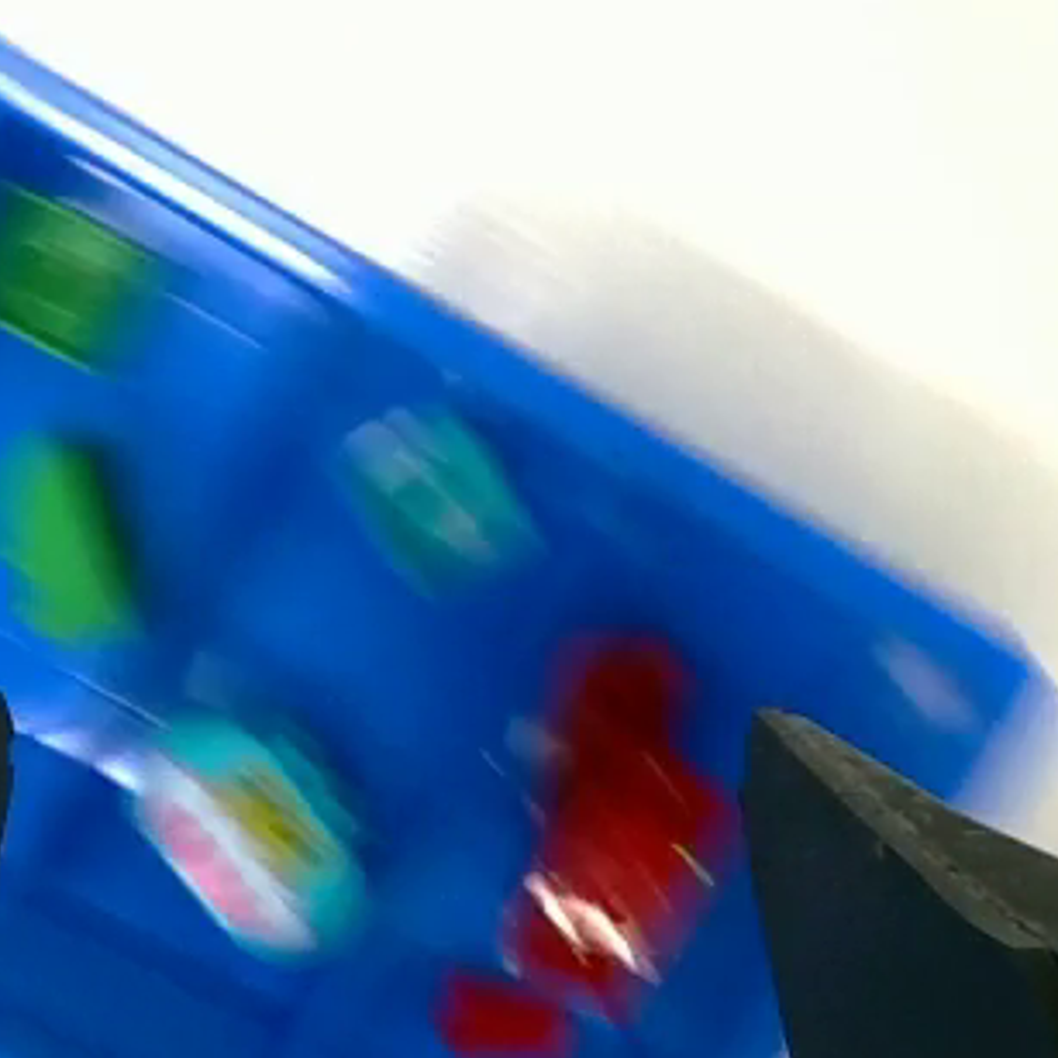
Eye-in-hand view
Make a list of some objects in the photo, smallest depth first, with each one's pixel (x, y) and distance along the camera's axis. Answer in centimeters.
1. red object: [635, 842], 32.1 cm
2. teal oval object: [253, 825], 33.3 cm

